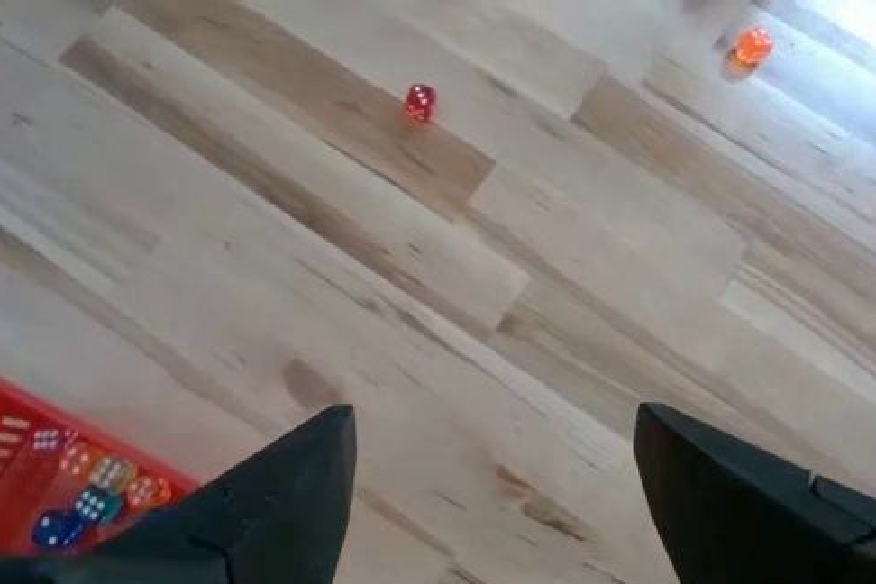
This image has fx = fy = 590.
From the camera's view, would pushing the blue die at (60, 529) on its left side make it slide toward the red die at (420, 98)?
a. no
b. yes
b
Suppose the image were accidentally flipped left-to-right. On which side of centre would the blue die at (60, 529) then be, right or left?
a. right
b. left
a
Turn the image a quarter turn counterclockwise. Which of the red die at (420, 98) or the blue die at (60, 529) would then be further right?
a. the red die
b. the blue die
b
